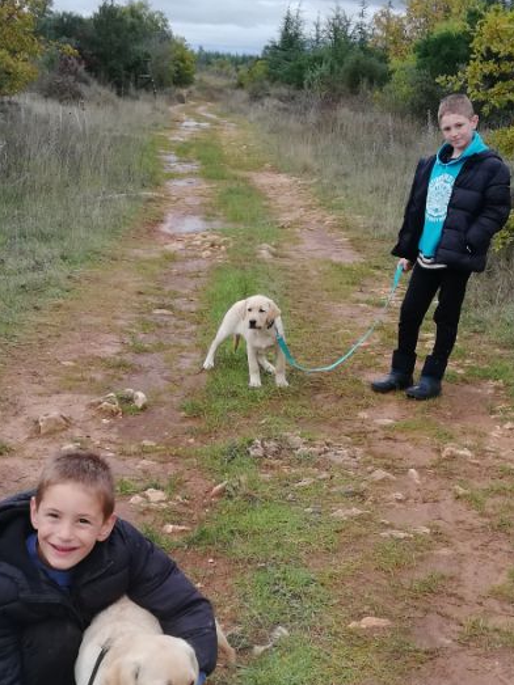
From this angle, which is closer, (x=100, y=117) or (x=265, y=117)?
(x=100, y=117)

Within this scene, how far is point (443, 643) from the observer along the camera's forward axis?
10.7ft

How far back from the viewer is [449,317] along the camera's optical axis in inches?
234

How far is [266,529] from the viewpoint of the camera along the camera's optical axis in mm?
4076

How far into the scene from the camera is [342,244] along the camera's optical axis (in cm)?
1133

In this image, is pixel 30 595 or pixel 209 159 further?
pixel 209 159

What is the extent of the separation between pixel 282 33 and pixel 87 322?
44.9m

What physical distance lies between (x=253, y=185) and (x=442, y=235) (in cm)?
1081

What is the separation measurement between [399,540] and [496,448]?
4.74 feet

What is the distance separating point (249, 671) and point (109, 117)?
20630 mm

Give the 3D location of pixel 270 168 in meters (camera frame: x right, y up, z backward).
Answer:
(0.29, 3.92, -18.79)

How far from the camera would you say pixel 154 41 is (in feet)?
138

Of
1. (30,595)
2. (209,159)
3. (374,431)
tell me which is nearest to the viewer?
(30,595)

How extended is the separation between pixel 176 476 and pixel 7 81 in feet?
37.2

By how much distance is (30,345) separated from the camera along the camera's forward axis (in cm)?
673

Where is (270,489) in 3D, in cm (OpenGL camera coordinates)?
(8, -85, -452)

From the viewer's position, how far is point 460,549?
3960mm

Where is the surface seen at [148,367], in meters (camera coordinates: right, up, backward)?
(-0.89, -0.21, -6.52)

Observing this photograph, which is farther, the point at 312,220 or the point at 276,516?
the point at 312,220

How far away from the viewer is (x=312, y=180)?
16.2 meters

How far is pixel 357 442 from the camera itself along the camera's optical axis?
5229 mm

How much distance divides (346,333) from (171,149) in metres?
14.8

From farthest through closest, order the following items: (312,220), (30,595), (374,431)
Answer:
1. (312,220)
2. (374,431)
3. (30,595)
